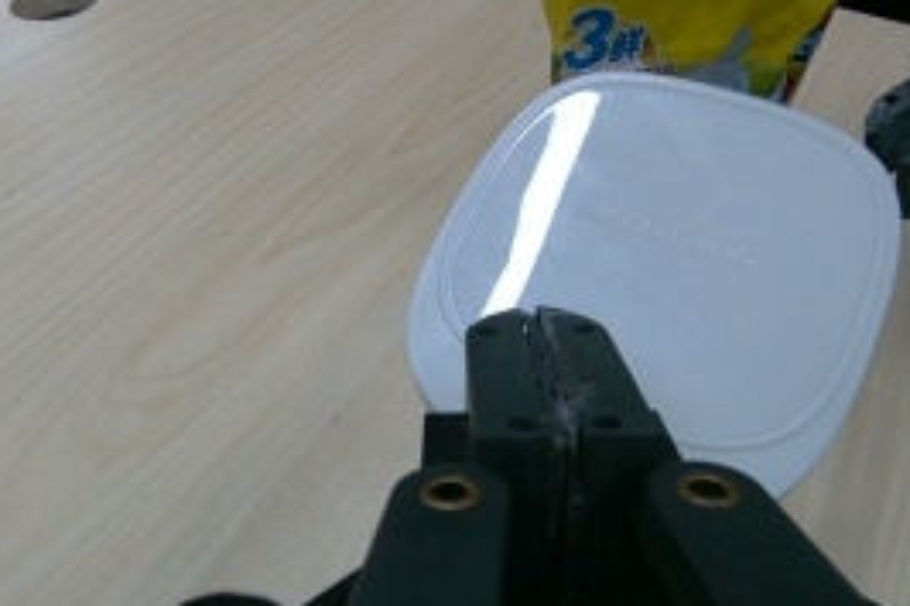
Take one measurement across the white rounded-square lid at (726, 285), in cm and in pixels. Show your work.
True span ≈ 7.7 cm
Edge pixels: (451, 217), (879, 324)
Span in the image = √((879 - 451)² + (324 - 217)²) = 441 px
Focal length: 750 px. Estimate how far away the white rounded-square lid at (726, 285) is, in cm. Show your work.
Depth = focal length × true span / span in the image = 750 × 7.7 / 441 = 13.1 cm
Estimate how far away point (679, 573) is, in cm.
6.5
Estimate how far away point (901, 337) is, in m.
0.285
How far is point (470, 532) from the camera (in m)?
0.067
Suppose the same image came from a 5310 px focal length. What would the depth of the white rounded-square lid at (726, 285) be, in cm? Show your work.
Depth = focal length × true span / span in the image = 5310 × 7.7 / 441 = 92.7 cm
